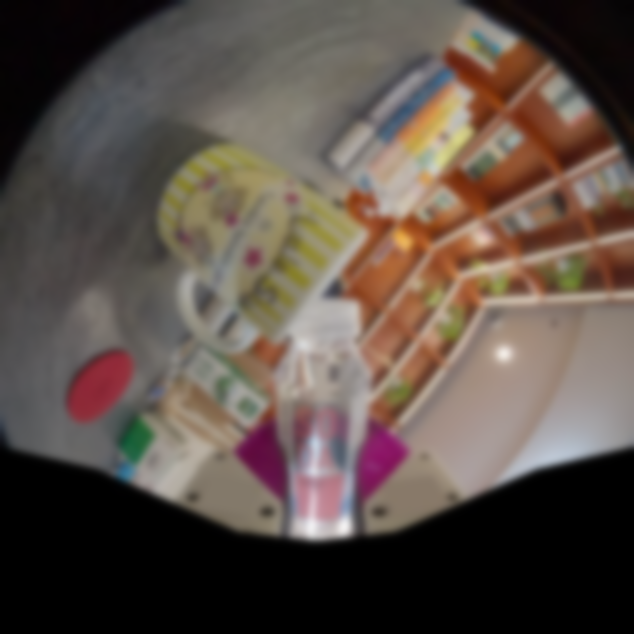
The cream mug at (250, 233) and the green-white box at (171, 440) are 32 centimeters apart.
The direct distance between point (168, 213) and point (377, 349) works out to 229 centimeters.
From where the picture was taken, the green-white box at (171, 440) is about 26 centimeters away.
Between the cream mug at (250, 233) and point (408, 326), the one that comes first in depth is the cream mug at (250, 233).
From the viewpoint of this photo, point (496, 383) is 159 centimeters away.
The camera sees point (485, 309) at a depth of 213 centimeters.
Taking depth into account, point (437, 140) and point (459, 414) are 213 centimeters apart.
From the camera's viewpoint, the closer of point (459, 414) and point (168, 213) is point (168, 213).
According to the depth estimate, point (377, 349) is 227 centimeters from the camera.
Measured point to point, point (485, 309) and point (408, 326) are 92 centimeters apart.
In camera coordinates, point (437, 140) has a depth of 24 centimeters.
